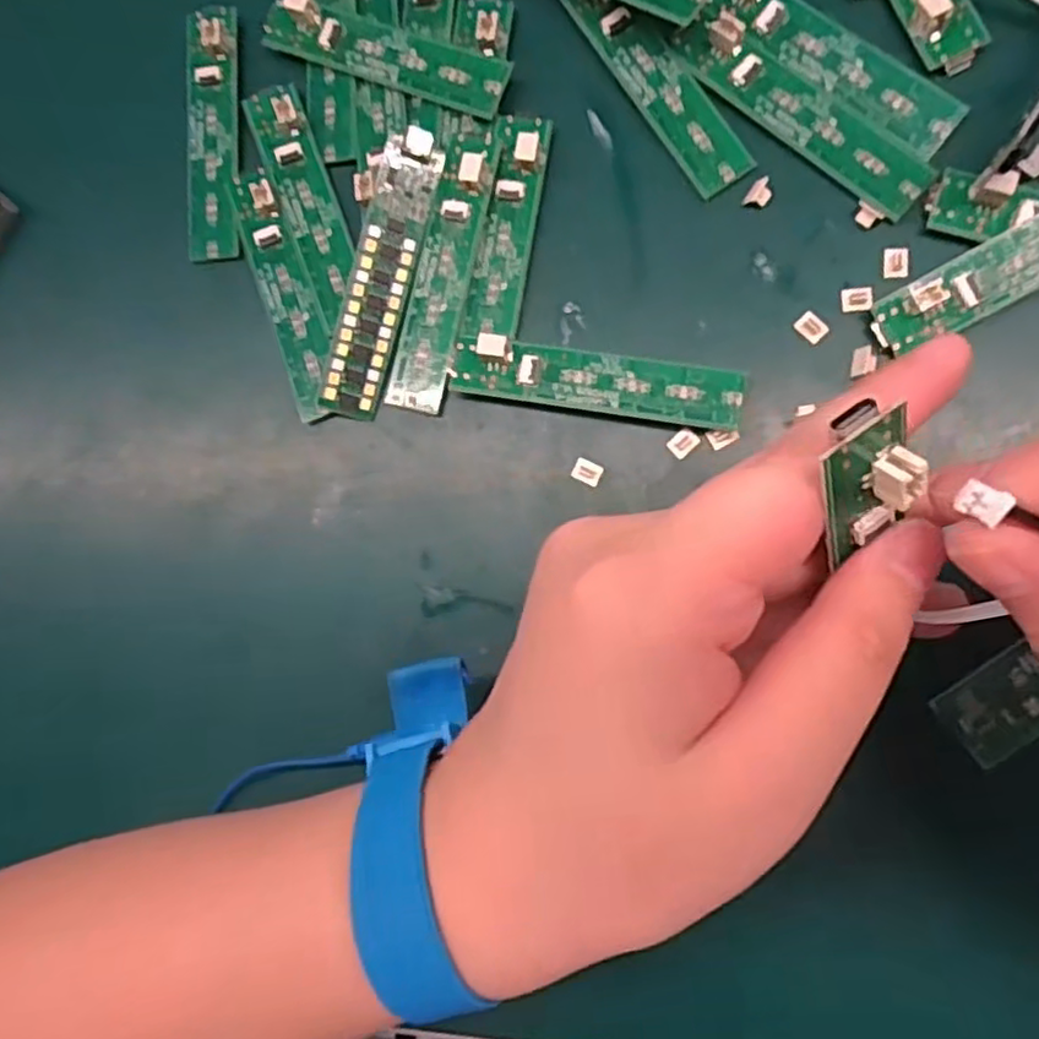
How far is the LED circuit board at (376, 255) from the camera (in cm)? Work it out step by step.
Edge pixels: (419, 128), (346, 416)
Actual size ≈ 8.8 cm
Apparent size = √((419 − 346)² + (416 − 128)²) = 297 px
Focal length ≈ 780 px
Distance = focal length × actual size ÷ apparent size = 780 × 8.8 ÷ 297 = 23.1 cm
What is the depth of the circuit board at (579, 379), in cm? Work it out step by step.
Edge pixels: (454, 362), (743, 403)
Actual size ≈ 8.3 cm
Apparent size = √((743 − 454)² + (403 − 362)²) = 292 px
Distance = focal length × actual size ÷ apparent size = 780 × 8.3 ÷ 292 = 22.2 cm
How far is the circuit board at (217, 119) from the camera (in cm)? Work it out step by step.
Edge pixels: (212, 6), (214, 261)
Actual size ≈ 8.2 cm
Apparent size = √((214 − 212)² + (261 − 6)²) = 255 px
Distance = focal length × actual size ÷ apparent size = 780 × 8.2 ÷ 255 = 25.1 cm
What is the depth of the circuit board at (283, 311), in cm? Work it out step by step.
Edge pixels: (243, 175), (325, 418)
Actual size ≈ 8.0 cm
Apparent size = √((325 − 243)² + (418 − 175)²) = 256 px
Distance = focal length × actual size ÷ apparent size = 780 × 8.0 ÷ 256 = 24.4 cm
